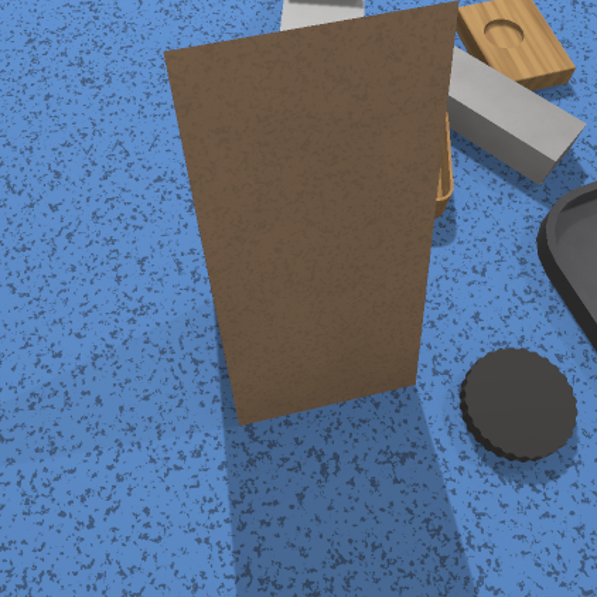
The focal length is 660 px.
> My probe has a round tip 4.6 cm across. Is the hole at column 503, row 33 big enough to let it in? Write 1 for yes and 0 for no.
0
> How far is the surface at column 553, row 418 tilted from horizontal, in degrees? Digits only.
0
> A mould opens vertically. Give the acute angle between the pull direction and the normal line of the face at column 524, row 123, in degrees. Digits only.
0
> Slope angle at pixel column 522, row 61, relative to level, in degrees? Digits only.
0
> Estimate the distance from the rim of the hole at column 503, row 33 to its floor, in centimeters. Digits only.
0.4
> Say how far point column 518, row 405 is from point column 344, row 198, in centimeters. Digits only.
15.0
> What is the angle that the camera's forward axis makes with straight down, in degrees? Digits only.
23
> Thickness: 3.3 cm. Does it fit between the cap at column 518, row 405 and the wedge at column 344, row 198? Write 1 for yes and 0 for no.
0
